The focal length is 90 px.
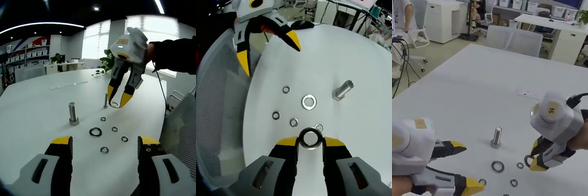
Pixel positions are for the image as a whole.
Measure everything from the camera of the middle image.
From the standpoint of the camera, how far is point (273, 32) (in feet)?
0.507

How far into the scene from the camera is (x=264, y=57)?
25.6 centimetres

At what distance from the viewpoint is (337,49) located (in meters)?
0.250

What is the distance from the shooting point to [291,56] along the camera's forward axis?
0.246m

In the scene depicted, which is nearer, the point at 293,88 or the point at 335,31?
the point at 293,88

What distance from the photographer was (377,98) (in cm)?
18.4

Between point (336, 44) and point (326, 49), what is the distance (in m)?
0.062

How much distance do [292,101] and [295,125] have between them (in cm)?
5.5

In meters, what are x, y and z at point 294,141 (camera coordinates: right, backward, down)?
(-0.001, -0.092, 0.049)

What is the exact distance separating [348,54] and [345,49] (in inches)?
1.06

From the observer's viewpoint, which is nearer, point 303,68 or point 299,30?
point 303,68

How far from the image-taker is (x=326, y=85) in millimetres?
209

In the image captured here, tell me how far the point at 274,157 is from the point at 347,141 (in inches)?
7.29

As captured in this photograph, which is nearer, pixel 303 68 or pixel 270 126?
pixel 270 126

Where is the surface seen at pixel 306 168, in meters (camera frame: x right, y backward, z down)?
(0.022, -0.152, 0.166)

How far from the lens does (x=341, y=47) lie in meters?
0.253

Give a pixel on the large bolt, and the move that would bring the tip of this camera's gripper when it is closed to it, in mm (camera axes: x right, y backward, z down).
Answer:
[343,90], offset (76, -32, -81)

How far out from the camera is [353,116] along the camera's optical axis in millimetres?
179

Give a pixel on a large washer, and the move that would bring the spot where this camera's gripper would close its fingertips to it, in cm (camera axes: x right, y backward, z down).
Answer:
(310,130), offset (0.1, -0.3, -1.4)
